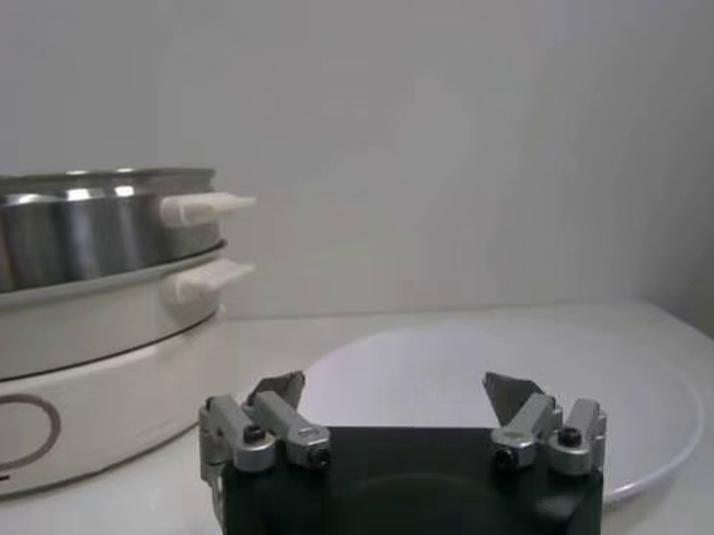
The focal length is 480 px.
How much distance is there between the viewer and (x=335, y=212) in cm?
69.6

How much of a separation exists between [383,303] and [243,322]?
0.214 m

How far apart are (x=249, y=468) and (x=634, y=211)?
25.75 inches

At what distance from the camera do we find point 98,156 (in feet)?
2.404

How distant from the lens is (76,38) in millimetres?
702

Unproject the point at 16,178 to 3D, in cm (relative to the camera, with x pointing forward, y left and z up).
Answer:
(31.2, 21.9, 5.7)

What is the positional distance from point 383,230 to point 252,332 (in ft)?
0.772

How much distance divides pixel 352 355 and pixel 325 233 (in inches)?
10.45

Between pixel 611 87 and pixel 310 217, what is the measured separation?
0.441 m

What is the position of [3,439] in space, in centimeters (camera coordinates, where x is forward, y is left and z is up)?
(32.6, 23.8, -11.6)

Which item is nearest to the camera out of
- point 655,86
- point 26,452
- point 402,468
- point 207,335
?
point 402,468

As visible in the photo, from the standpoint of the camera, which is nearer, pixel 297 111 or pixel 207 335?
pixel 207 335

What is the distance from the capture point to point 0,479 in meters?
0.331

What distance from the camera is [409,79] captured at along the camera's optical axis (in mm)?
643

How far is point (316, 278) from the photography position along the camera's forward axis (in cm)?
71.9

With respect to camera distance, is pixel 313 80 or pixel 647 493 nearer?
pixel 647 493

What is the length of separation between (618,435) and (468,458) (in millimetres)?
253

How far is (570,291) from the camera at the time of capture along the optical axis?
0.666 meters

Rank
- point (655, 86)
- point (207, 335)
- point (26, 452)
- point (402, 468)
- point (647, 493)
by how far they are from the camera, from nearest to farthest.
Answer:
point (402, 468)
point (647, 493)
point (26, 452)
point (207, 335)
point (655, 86)

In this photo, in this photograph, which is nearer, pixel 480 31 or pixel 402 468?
pixel 402 468

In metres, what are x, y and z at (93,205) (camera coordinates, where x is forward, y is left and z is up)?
(0.336, 0.183, 0.043)

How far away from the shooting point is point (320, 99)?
66.9 centimetres

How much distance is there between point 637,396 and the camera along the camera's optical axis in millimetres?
369
